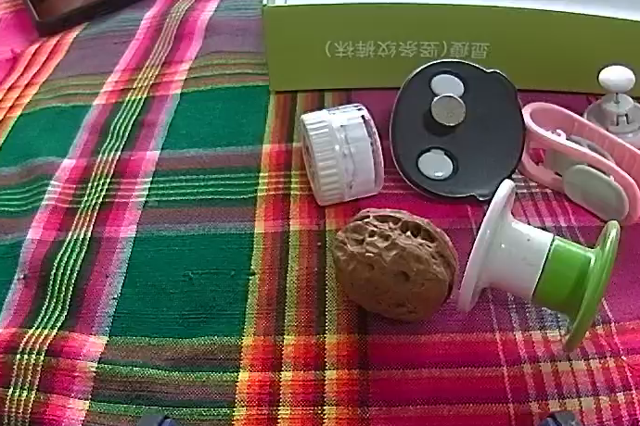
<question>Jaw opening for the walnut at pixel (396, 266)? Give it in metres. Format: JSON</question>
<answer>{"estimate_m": 0.030}</answer>
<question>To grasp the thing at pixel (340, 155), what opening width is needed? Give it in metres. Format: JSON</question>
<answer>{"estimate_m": 0.021}</answer>
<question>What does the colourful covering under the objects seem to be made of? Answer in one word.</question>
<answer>Fabric</answer>
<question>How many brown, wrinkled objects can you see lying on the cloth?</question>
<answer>Just one</answer>
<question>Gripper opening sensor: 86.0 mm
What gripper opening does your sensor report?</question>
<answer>My sensor reports a gripper opening of 86.0 mm.</answer>
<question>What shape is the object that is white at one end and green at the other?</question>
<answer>It is shaped like a spool, with a narrow middle and wide, flared ends.</answer>
